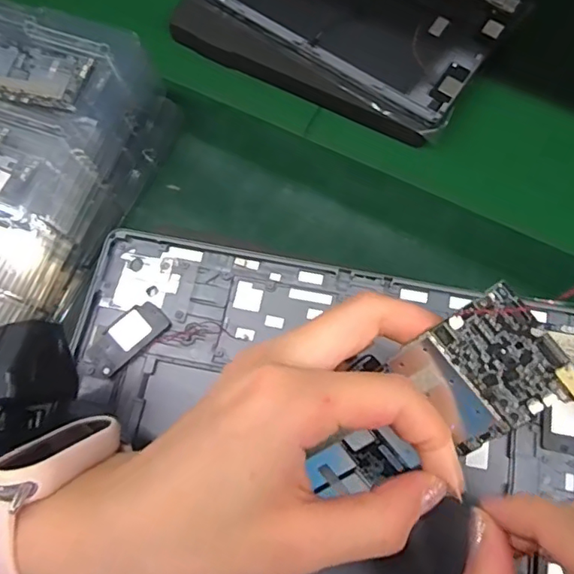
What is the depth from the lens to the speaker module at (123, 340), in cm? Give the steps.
Edge pixels: (89, 373), (161, 310)
Actual size across the line of sight ≈ 4.7 cm
Size in the image = sqrt((161 - 89)^2 + (373 - 310)^2) = 96 px
Focal length ≈ 520 px
Depth = focal length * actual size / size in the image = 520 * 4.7 / 96 = 25.5 cm
